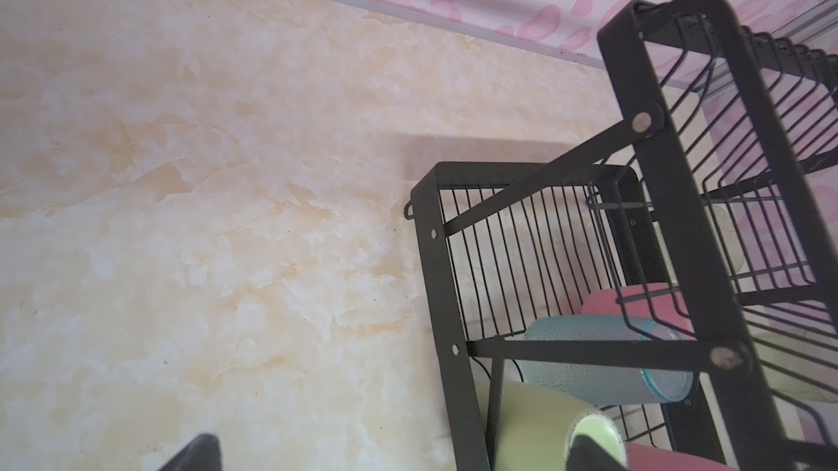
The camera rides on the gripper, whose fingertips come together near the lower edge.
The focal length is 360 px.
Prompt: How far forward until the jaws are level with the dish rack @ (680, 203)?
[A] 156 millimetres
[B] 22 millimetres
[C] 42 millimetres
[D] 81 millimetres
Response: D

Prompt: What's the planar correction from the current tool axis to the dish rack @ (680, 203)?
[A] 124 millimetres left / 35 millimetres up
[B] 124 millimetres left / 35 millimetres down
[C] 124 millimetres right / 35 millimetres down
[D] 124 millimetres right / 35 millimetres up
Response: D

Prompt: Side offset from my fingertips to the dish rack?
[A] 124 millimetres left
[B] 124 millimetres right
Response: B

